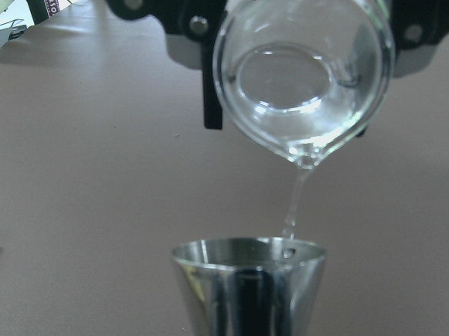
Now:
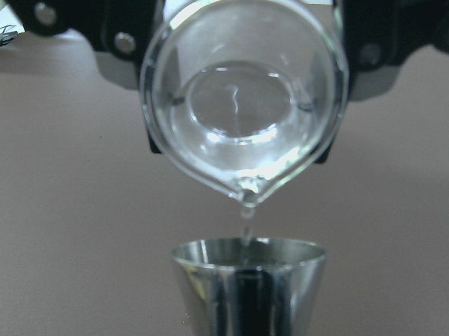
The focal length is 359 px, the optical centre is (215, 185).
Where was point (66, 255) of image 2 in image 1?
[86, 238]
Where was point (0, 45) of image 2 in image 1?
[10, 38]
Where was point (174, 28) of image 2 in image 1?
moved
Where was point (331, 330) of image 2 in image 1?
[345, 310]
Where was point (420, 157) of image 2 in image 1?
[430, 147]
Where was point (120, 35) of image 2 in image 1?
moved
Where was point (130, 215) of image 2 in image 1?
[147, 201]
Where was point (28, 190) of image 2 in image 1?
[46, 177]
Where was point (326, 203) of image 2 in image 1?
[338, 190]
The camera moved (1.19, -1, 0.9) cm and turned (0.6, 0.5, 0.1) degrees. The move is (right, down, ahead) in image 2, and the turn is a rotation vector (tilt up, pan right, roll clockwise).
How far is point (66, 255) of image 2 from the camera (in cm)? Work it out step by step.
Same point in image 1: (86, 238)
Lens distortion: small
Corrected for the turn = (86, 238) rotated by (-0.6, -0.5, -0.1) degrees = (82, 242)
Parallax in x = 82 − 66 = 16 px
Pixels from centre = 82 − 215 = -133 px
Depth = (focal length × move right − pixels from centre × move ahead) ÷ parallax = (359 × 1.19 − (-133) × 0.9) ÷ 16 = (427.21 − (-119.7)) ÷ 16 = 546.91 ÷ 16 = 34.2 cm
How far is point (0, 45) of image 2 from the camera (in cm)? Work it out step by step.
Same point in image 1: (10, 38)
Lens distortion: small
Corrected for the turn = (10, 38) rotated by (-0.6, -0.5, -0.1) degrees = (6, 42)
Parallax in x = 6 − 0 = 6 px, too small to triangulate
Depth ≈ 92.2 cm
